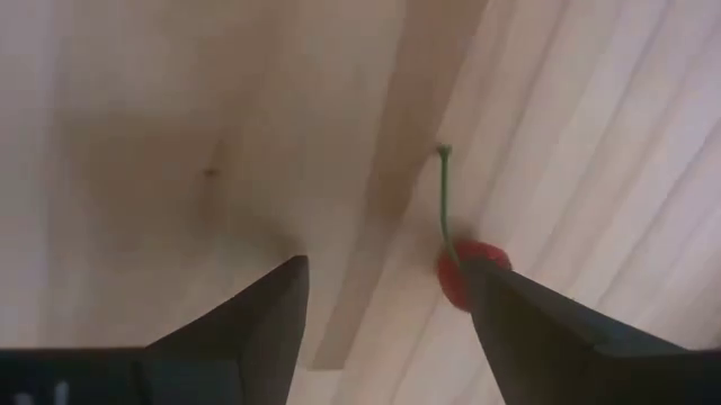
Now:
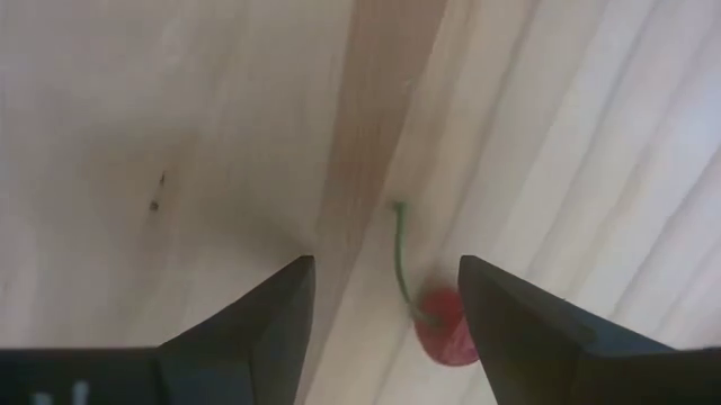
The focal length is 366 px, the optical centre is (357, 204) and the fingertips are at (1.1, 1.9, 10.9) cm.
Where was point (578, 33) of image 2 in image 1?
out of view
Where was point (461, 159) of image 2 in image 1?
[504, 115]
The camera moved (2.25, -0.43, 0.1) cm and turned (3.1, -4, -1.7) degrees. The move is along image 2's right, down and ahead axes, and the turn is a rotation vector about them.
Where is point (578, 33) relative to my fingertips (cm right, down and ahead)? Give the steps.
Same point in image 1: out of view, so can't triangulate
Depth by eye ~ 10.5 cm
Right of the camera = (x - centre x) * depth / focal length = (578 - 357) * 10.5 / 366 = 6.3 cm
Down from the camera = (y - centre y) * depth / focal length = (33 - 204) * 10.5 / 366 = -4.9 cm
Offset = (right, down, depth) - fingertips = (6.3, -4.9, 10.5) - (1.1, 1.9, 10.9) = (5.2, -6.8, -0.4) cm
Would the fingertips close on that exact spot? no
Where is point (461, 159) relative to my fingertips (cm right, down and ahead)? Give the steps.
Same point in image 1: (504, 115)
Lens distortion: small
Without the rotation = (504, 115) rotated by (-3.1, 4, 1.7) degrees = (535, 138)
Parallax in x = 535 - 461 = 74 px
Pixels from centre = 535 - 357 = 178 px
Depth = (focal length * move right - pixels from centre * move ahead) / parallax = (366 * 2.25 - 178 * 0.1) / 74 = (823.5 - 17.8) / 74 = 805.7 / 74 = 10.9 cm
Right of the camera = (x - centre x) * depth / focal length = (461 - 357) * 10.9 / 366 = 3.1 cm
Down from the camera = (y - centre y) * depth / focal length = (159 - 204) * 10.9 / 366 = -1.3 cm
Offset = (right, down, depth) - fingertips = (3.1, -1.3, 10.9) - (1.1, 1.9, 10.9) = (2.0, -3.2, 0.0) cm
Would the fingertips close on that exact spot? no
